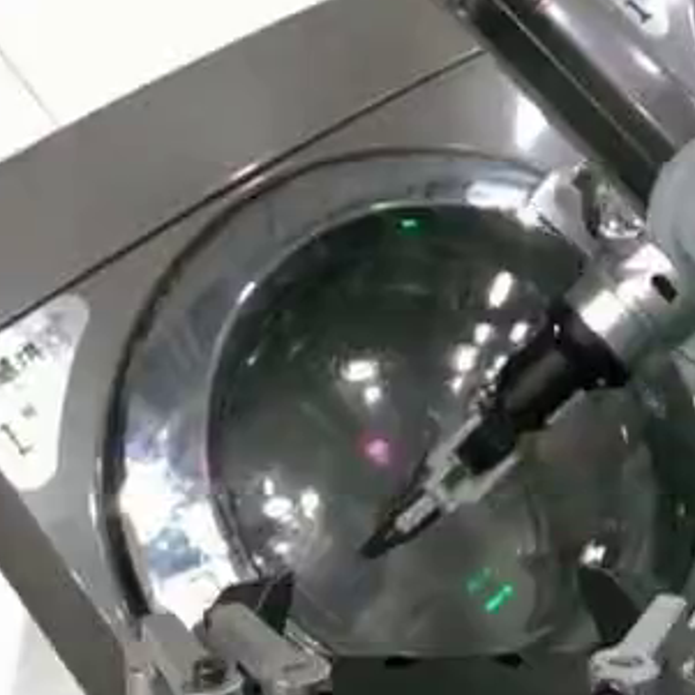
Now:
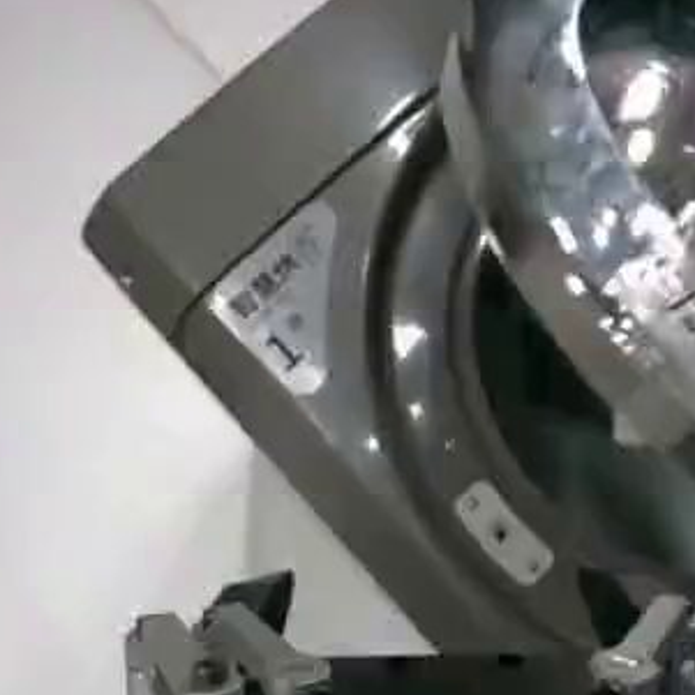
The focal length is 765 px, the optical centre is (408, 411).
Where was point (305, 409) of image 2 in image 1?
[29, 506]
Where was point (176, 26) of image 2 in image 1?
[30, 83]
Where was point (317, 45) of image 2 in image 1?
[101, 141]
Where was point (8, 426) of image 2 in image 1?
out of view
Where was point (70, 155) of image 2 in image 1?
out of view
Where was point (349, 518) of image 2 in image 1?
[57, 621]
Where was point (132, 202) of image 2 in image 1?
out of view
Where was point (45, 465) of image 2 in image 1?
out of view
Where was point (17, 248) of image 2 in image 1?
out of view
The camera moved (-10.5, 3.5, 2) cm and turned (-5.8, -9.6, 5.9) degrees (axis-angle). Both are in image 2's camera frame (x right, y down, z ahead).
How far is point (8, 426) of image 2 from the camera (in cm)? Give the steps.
In image 1: out of view, so can't triangulate
Estimated depth ≈ 132.4 cm
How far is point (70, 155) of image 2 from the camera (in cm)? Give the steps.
In image 1: out of view, so can't triangulate
Estimated depth ≈ 148.2 cm
